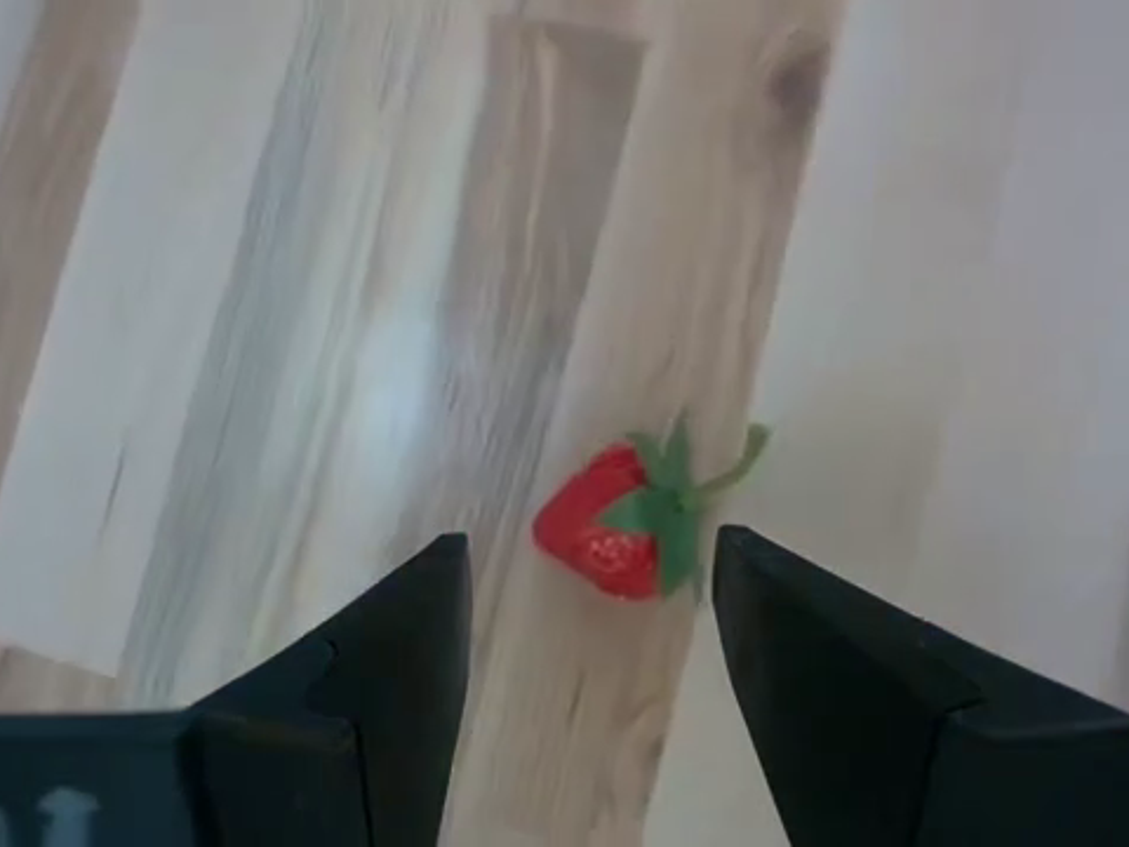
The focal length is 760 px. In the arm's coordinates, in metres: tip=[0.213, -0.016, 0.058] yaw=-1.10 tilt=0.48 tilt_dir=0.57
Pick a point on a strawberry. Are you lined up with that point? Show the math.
Strawberry: at (617, 530)
Spot straight below the gripper: (578, 553)
Gap right in the image ≈ 0.008 m
Gap up in the image ≈ 0.005 m
Image right, in the arm's axes = (cos(yaw), sin(yaw)) = (cos(-1.10), sin(-1.10)) = (0.454, -0.891)
Image up, in the arm's axes = (-sin(yaw), cos(yaw)) = (0.891, 0.454)
Move = gap right × image right + gap up × image up = 0.008 × (0.454, -0.891) + 0.005 × (0.891, 0.454) = (0.008, -0.005) m
Goal = tip + move = (0.213, -0.016) + (0.008, -0.005) = (0.221, -0.021) m
Distance to move = √(0.008² + (-0.005)²) = 0.009 m
Lined up (within 0.02 m)? 0.009 < 0.02, so yes
